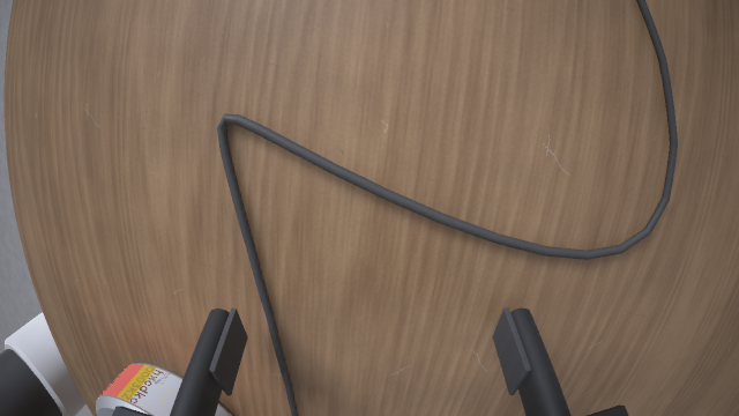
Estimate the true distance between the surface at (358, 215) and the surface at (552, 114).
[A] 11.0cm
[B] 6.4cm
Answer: B
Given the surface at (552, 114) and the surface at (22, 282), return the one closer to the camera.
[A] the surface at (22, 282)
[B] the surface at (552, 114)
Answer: B
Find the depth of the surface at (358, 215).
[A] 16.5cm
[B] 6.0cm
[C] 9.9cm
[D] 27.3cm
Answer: C
